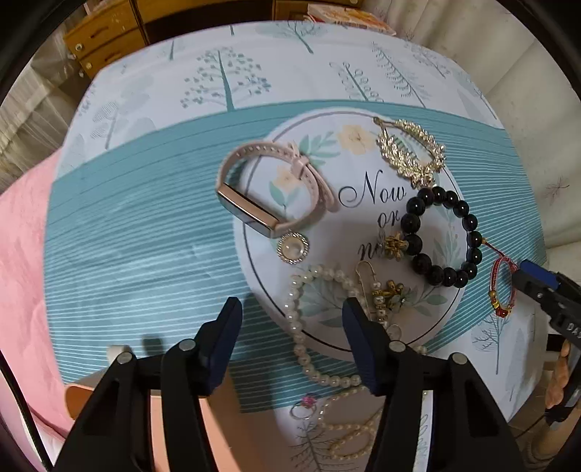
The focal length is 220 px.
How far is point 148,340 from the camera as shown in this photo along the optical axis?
4.88 inches

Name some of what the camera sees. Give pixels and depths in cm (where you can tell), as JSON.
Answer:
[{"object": "peach box", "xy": [219, 432], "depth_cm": 7.5}, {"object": "pink band watch", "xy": [269, 189]}, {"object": "black bead bracelet", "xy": [439, 236]}, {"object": "round printed mat", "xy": [349, 225], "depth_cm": 14.9}, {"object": "pearl necklace", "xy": [309, 327]}, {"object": "gold leaf hair clip", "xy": [410, 149], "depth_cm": 16.7}]

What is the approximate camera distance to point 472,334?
14.3cm

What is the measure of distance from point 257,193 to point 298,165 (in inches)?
1.31

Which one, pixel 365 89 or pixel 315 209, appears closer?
pixel 315 209

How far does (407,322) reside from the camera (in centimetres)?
14.0

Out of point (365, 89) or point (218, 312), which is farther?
point (365, 89)

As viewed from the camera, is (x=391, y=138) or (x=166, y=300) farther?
(x=391, y=138)

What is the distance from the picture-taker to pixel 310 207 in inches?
5.30

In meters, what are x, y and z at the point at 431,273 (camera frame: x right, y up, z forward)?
(0.103, -0.019, 0.137)

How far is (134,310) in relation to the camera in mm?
126

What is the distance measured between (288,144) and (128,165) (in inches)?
5.38

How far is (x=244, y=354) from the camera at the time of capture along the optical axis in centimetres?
12.9

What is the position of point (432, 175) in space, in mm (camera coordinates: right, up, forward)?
(123, 61, 157)

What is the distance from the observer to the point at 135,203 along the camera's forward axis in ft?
0.458

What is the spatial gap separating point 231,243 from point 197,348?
79 millimetres

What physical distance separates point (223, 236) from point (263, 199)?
0.036 meters

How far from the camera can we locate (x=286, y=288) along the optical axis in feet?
0.454
